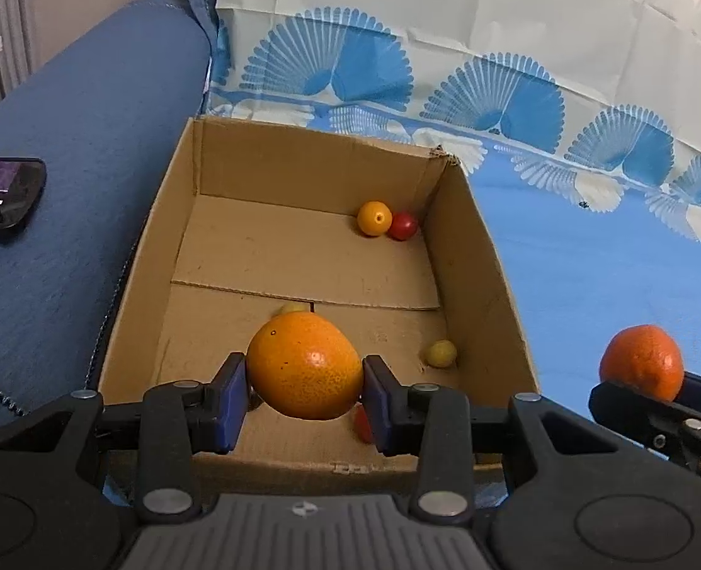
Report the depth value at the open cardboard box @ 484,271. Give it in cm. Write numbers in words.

forty-one centimetres

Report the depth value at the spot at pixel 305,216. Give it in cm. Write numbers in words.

fifty-two centimetres

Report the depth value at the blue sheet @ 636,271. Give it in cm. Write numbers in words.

sixty-four centimetres

